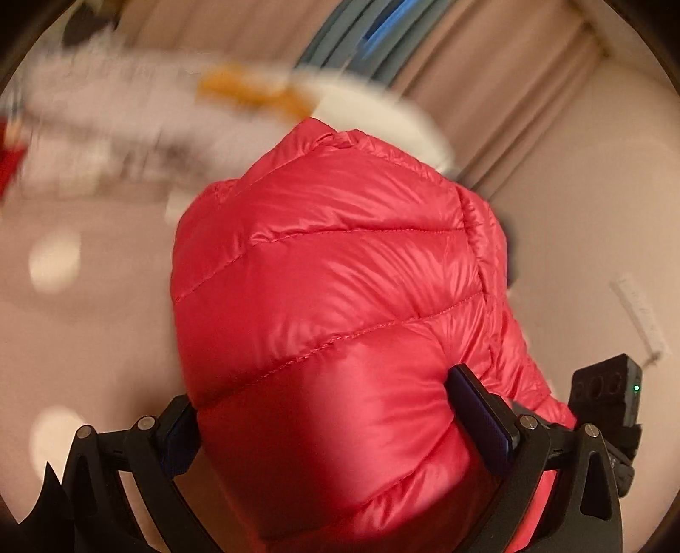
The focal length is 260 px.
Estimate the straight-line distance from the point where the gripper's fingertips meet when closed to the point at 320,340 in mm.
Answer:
64

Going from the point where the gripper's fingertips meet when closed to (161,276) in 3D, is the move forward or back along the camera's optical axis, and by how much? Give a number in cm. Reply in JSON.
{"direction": "forward", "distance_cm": 4.0}

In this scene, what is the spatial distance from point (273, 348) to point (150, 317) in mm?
138

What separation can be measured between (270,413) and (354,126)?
0.472 meters

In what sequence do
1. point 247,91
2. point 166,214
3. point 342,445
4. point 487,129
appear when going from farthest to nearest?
1. point 487,129
2. point 247,91
3. point 166,214
4. point 342,445

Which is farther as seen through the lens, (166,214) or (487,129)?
(487,129)

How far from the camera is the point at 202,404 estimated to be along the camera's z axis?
0.248 feet

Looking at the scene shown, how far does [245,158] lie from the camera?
0.250 m

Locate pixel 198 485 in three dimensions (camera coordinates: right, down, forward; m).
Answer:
(-0.078, 0.106, 0.100)

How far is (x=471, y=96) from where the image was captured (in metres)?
0.815

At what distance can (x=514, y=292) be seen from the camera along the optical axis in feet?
3.502

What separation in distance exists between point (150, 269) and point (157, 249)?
0.076 feet

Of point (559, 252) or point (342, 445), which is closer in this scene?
point (342, 445)

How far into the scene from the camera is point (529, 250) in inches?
40.66

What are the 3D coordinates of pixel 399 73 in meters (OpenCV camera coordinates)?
(0.238, -0.864, 0.743)

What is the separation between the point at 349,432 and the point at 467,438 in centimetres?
5.0

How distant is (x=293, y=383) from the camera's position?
0.222ft

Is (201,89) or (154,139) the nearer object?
(154,139)

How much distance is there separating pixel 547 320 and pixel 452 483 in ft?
3.935

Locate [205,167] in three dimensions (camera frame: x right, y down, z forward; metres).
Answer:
(-0.147, -0.138, 0.238)

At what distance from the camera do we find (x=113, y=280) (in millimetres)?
142

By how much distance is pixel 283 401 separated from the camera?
0.219ft

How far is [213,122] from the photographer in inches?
9.38

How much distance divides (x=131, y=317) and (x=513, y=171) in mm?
1659

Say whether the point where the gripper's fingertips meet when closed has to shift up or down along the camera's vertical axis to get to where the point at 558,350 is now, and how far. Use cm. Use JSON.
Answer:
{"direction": "down", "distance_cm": 20.6}

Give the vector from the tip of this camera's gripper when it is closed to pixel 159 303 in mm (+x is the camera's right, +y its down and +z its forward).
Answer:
(-130, -27, 27)

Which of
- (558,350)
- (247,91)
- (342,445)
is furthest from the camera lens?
(558,350)
